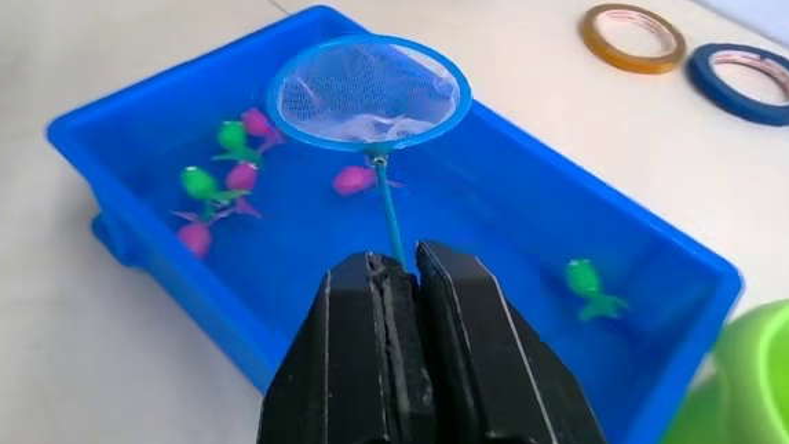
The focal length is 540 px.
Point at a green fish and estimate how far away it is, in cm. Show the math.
Position in the image: (581, 279)
Opposite edges: (566, 269), (610, 318)
Span in the image = sqrt((610 - 566)^2 + (318 - 269)^2) = 66 px
Real span: about 3.5 cm
Distance from the camera = focal length * real span / span in the image = 540 * 3.5 / 66 = 28.6 cm
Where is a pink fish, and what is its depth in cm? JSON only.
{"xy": [353, 179], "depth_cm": 32.8}
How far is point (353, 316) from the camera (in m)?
0.068
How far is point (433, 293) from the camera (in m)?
0.076
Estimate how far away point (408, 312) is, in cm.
7.3
